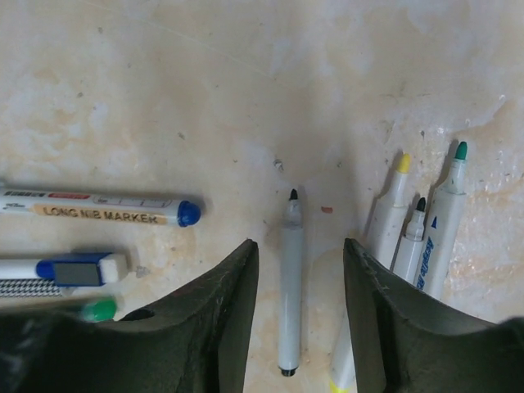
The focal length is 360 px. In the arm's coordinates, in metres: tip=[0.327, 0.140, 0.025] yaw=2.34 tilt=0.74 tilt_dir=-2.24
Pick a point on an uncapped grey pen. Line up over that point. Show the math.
Uncapped grey pen: pixel (290, 286)
Spot straight below the gripper: (302, 244)
Error right in the image ≈ -0.006 m
Error up in the image ≈ -0.021 m
Image right, in the arm's axes = (cos(yaw), sin(yaw)) = (cos(2.34), sin(2.34)) = (-0.696, 0.718)
Image up, in the arm's axes = (-sin(yaw), cos(yaw)) = (-0.718, -0.696)
Move = error right × image right + error up × image up = -0.006 × (-0.696, 0.718) + (-0.021) × (-0.718, -0.696) = (0.019, 0.010) m
Target = tip + move = (0.327, 0.140) + (0.019, 0.010) = (0.346, 0.150) m
Distance to move = √(0.019² + 0.010²) = 0.021 m
Already lined up (within 0.02 m)? 0.021 ≥ 0.02, so no
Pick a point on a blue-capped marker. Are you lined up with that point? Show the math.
Blue-capped marker: pixel (86, 205)
Spot straight below the gripper: (302, 244)
Error right in the image ≈ -0.092 m
Error up in the image ≈ 0.017 m
Image right, in the arm's axes = (cos(yaw), sin(yaw)) = (cos(2.34), sin(2.34)) = (-0.696, 0.718)
Image up, in the arm's axes = (-sin(yaw), cos(yaw)) = (-0.718, -0.696)
Move = error right × image right + error up × image up = -0.092 × (-0.696, 0.718) + 0.017 × (-0.718, -0.696) = (0.052, -0.078) m
Target = tip + move = (0.327, 0.140) + (0.052, -0.078) = (0.379, 0.062) m
Distance to move = √(0.052² + (-0.078)²) = 0.094 m
Lined up (within 0.02 m)? 0.094 ≥ 0.02, so no
